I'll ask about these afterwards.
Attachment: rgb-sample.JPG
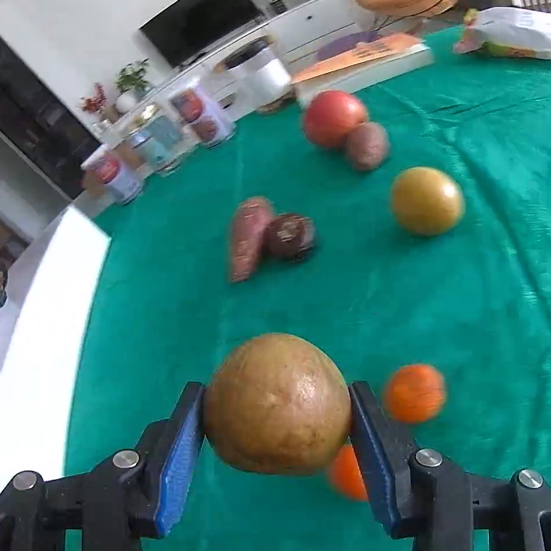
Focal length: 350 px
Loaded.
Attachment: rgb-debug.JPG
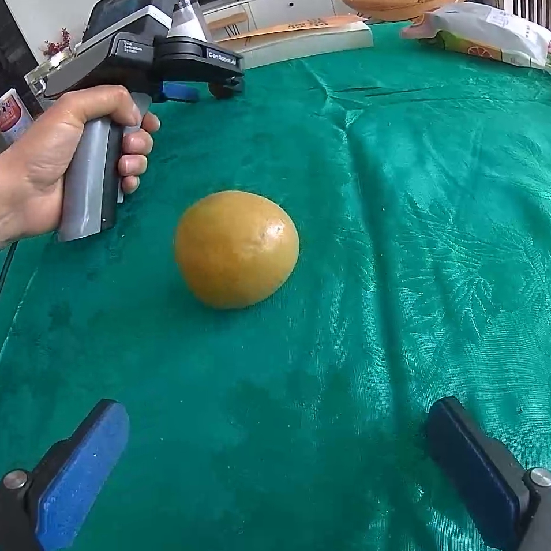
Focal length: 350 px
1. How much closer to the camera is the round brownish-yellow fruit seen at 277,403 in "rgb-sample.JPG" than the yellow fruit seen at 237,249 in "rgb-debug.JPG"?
0.035 metres.
